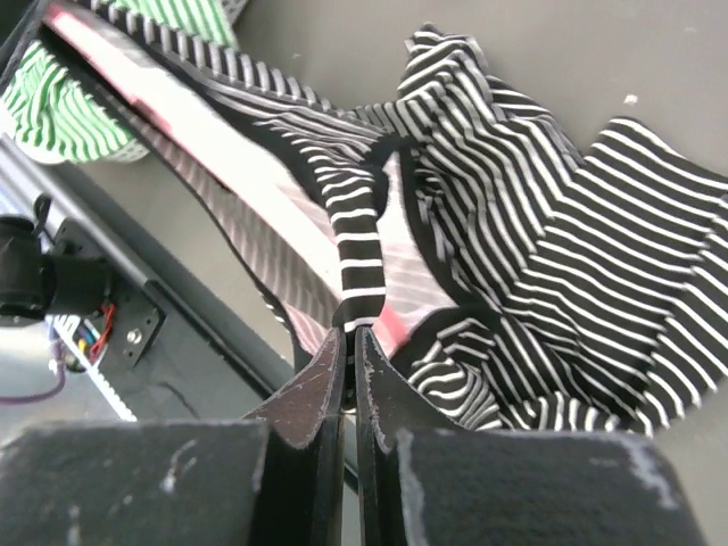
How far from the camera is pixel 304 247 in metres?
0.169

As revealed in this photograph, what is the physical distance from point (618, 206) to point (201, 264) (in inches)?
14.00

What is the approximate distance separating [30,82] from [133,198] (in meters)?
0.144

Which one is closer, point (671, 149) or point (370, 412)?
point (370, 412)

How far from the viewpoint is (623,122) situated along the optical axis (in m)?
0.272

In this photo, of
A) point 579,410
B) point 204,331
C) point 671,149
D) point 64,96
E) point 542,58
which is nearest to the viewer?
point 579,410

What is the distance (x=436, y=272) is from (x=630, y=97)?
0.174 meters

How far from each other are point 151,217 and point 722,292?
1.584 feet

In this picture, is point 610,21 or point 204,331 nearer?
point 610,21

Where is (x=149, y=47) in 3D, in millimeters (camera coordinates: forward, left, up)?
(219, 107, 114)

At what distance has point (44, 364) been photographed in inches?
20.34

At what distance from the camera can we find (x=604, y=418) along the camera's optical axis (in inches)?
9.26

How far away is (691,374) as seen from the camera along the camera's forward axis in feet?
0.745

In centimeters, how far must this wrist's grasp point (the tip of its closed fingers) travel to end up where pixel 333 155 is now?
9.7

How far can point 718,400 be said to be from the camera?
258 millimetres

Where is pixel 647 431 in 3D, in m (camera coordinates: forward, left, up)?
(0.227, -0.146, -0.080)

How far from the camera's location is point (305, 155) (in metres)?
0.195

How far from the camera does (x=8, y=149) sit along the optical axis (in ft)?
1.940

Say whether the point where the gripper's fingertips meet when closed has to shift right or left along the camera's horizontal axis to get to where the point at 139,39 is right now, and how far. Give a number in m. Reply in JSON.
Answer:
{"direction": "left", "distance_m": 0.107}

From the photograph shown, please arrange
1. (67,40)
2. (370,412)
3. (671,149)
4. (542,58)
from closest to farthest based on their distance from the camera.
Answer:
1. (370,412)
2. (67,40)
3. (671,149)
4. (542,58)

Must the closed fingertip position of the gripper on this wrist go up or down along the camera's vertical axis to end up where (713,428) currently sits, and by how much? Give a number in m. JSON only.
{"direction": "down", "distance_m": 0.068}

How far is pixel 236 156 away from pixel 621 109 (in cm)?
25.7

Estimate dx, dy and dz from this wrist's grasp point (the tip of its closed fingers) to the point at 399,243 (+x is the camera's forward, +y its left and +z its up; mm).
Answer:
(130, -26, 41)

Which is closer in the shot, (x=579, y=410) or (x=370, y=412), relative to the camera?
(x=370, y=412)

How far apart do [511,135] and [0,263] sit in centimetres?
40.9

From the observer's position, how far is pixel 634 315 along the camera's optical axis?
25.2 cm

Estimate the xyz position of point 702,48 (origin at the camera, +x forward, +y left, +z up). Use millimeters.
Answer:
(276, -212, 143)
